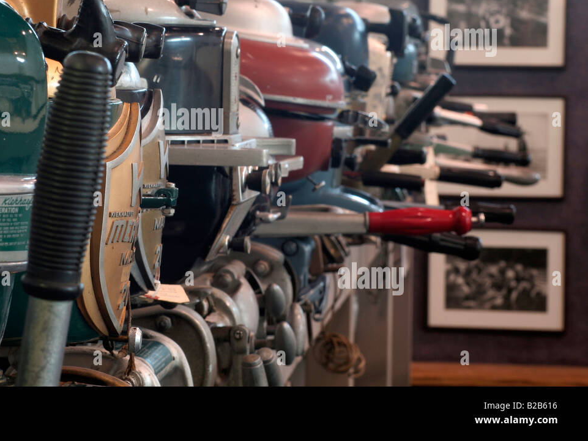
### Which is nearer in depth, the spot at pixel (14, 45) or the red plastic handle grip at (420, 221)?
The spot at pixel (14, 45) is in front.

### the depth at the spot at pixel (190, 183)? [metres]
It's about 1.576m away.

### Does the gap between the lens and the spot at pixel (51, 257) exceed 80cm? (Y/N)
Y

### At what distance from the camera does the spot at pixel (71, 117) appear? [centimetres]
Somewhere near 105.1cm.

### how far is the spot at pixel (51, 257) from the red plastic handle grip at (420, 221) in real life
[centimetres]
Just about 89.4cm.

